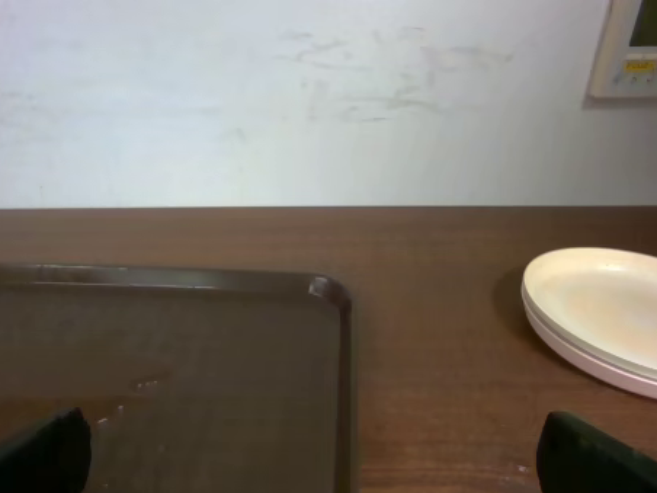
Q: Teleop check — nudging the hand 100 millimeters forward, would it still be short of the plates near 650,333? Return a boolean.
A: True
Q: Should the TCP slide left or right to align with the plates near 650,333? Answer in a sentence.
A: In the photo, the plates near 650,333 are found to the right of the gripper.
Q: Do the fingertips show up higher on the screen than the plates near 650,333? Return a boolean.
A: False.
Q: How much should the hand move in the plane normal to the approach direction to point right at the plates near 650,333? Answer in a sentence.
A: The sideways and vertical offset from the gripper's axis to the plates near 650,333 is 281 millimeters right and 146 millimeters down.
